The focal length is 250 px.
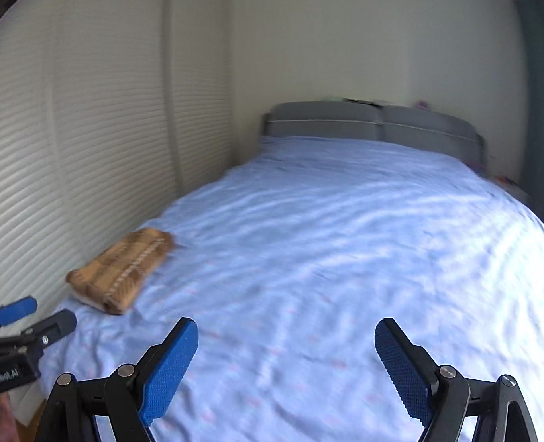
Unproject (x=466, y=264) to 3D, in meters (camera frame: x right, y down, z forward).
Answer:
(0.421, 0.080, 0.404)

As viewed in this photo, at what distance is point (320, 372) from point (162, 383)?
0.854 feet

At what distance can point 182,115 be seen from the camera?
1.655 metres

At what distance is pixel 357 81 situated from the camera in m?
1.814

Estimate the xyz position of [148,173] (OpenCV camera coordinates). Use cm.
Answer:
(-79.4, -31.9, 142.2)

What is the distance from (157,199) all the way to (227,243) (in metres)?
1.205

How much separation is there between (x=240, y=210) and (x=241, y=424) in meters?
0.559

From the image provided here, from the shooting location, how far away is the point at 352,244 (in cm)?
50.4

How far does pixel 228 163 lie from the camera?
241.5 cm

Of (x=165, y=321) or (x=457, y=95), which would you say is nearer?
(x=165, y=321)

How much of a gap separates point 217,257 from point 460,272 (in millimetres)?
511

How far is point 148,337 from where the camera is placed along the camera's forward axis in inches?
12.60

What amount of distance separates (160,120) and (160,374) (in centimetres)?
172.3

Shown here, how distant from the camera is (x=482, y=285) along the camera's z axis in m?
0.342

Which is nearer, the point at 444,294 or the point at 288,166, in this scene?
the point at 444,294

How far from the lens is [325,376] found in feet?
0.853

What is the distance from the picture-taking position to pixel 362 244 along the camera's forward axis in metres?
0.501

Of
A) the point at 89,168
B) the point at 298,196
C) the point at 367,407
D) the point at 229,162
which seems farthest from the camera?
the point at 229,162

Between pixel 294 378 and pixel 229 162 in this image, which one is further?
pixel 229 162

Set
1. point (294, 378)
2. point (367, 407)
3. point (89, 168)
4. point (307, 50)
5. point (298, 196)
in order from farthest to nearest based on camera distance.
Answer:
1. point (307, 50)
2. point (89, 168)
3. point (298, 196)
4. point (294, 378)
5. point (367, 407)

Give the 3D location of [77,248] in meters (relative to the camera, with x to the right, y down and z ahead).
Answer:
(-0.977, 0.100, 0.941)

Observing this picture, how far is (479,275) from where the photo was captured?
0.369 metres

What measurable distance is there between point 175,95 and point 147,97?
28.1 centimetres
